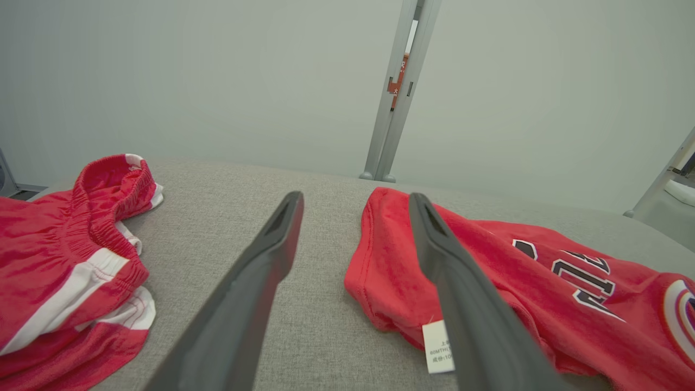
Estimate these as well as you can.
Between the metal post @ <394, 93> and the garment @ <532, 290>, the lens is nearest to the garment.
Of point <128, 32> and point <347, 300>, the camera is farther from point <128, 32>.
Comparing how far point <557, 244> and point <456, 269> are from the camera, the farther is point <557, 244>.
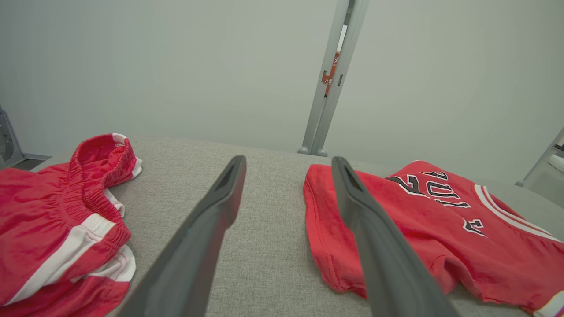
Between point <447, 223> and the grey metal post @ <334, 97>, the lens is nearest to point <447, 223>.
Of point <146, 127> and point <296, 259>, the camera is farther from point <146, 127>.
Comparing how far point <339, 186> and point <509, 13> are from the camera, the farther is point <509, 13>.
